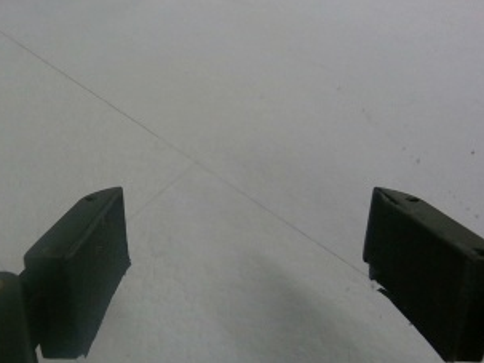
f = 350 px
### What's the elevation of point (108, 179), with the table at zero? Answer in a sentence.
It's 0.0 inches up.

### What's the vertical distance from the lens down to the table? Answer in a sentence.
It's 5.2 inches up.

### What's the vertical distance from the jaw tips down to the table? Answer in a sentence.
I'd estimate 1.5 inches.

